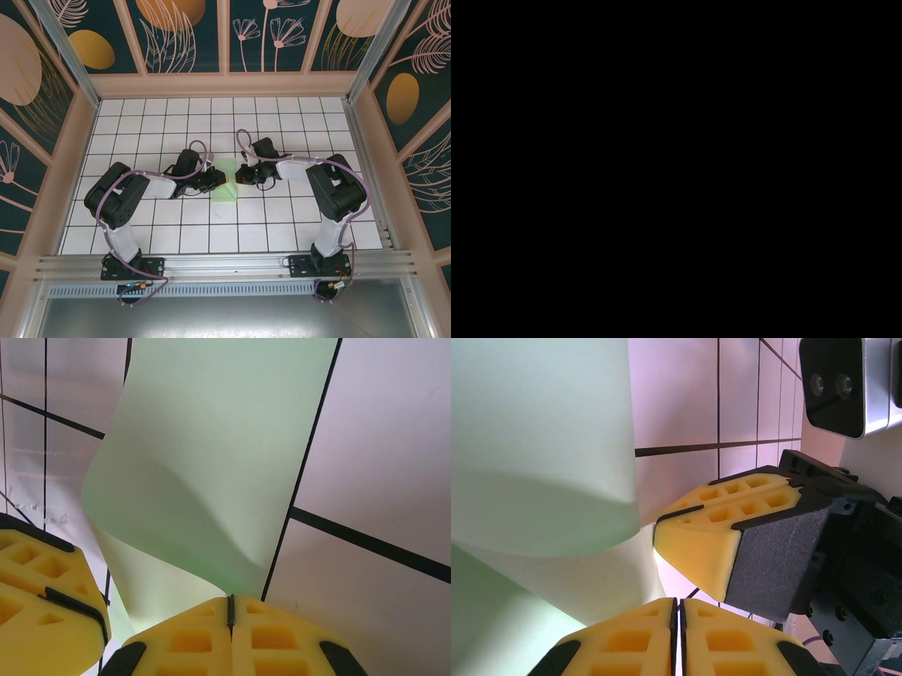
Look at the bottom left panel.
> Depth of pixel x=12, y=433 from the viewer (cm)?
25 cm
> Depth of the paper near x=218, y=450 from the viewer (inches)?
4 in
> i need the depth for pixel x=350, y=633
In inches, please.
3 in
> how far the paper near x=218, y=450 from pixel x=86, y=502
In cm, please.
11 cm
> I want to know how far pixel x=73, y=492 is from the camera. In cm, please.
19 cm
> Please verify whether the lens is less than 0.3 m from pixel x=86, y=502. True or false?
true
